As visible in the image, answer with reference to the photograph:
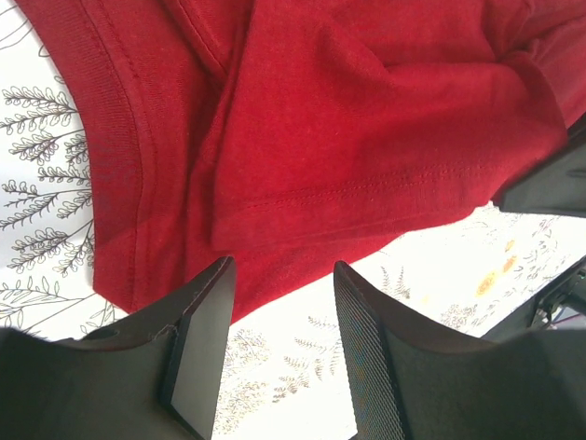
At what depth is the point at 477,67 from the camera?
21.2 centimetres

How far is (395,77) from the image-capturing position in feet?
0.60

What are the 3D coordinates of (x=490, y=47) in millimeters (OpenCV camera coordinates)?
(125, -110, 233)

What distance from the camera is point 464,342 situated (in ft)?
0.21

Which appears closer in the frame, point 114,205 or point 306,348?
point 114,205

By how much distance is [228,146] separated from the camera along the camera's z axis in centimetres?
15.6

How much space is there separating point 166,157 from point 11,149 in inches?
2.17

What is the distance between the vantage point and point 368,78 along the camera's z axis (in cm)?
17.1

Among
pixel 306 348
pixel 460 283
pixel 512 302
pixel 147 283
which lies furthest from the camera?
pixel 512 302

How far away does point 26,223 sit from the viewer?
5.67 inches

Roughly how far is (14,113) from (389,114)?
16.6cm

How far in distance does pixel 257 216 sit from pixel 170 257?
4.8 centimetres

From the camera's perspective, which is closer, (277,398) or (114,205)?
(114,205)

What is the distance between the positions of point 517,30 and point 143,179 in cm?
24.5

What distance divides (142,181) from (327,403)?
287mm

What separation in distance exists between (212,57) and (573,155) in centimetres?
18.8

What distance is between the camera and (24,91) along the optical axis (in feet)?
0.41

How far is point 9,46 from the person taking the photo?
0.12m

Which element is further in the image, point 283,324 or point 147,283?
point 283,324

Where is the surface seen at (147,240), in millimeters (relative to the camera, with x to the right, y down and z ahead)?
(-68, 9, 169)

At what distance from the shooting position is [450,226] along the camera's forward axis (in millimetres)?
323

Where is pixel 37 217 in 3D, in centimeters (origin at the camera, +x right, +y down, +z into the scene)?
(-10.5, -0.1, 14.6)

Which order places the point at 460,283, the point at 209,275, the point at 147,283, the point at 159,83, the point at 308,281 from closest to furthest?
the point at 209,275, the point at 159,83, the point at 147,283, the point at 308,281, the point at 460,283
